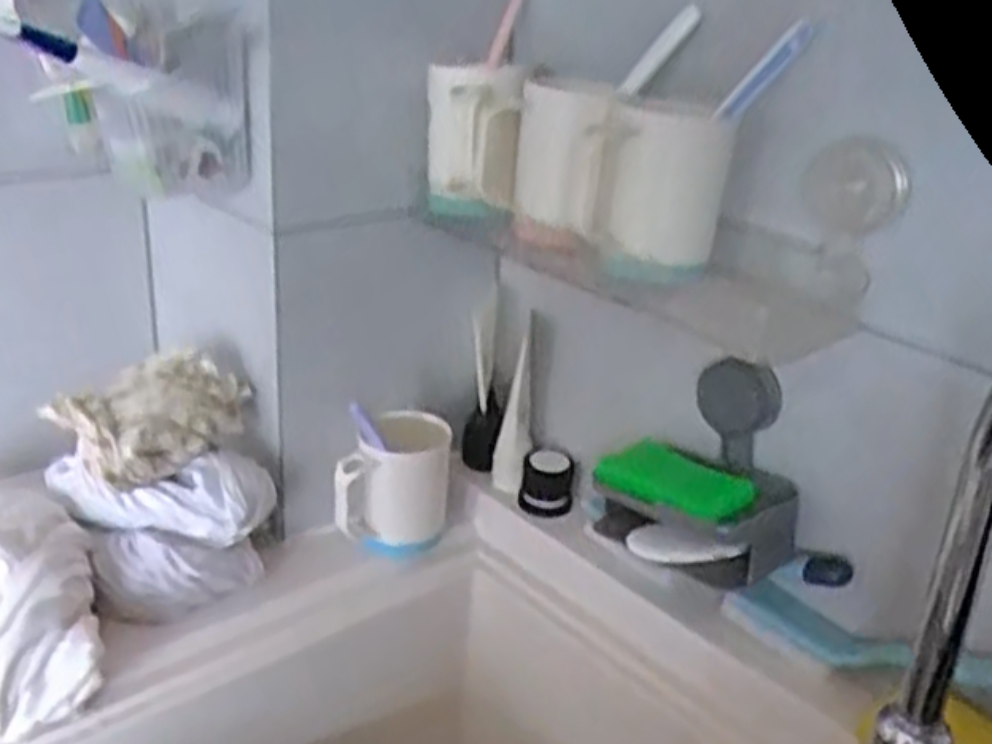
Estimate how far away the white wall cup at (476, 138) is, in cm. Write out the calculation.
Edges: (479, 63), (478, 214)
True size ≈ 11.0 cm
Apparent size = √((479 − 478)² + (214 − 63)²) = 151 px
Focal length ≈ 1020 px
Depth = focal length × true size ÷ apparent size = 1020 × 11.0 ÷ 151 = 74.3 cm
